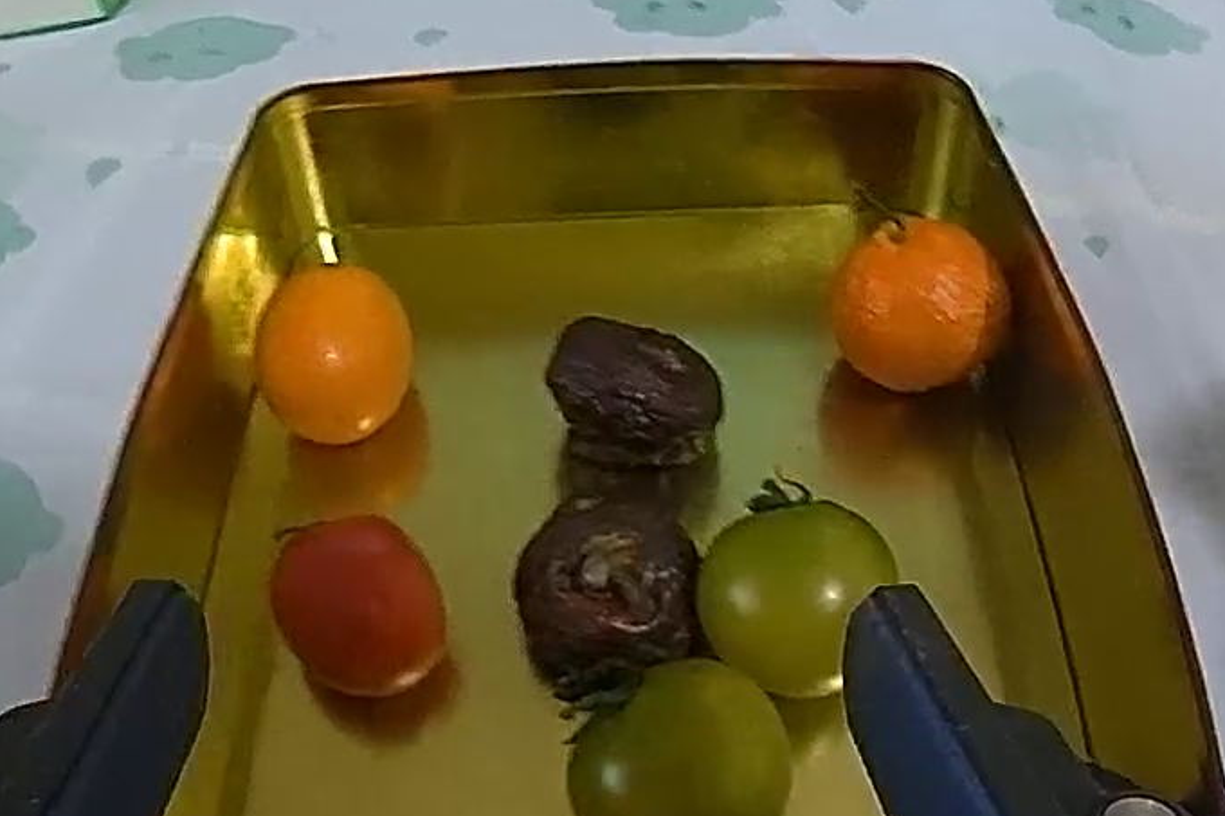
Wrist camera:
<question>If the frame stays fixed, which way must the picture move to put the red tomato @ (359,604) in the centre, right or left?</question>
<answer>right</answer>
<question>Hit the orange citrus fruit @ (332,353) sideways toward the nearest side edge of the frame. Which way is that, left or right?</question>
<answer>left</answer>
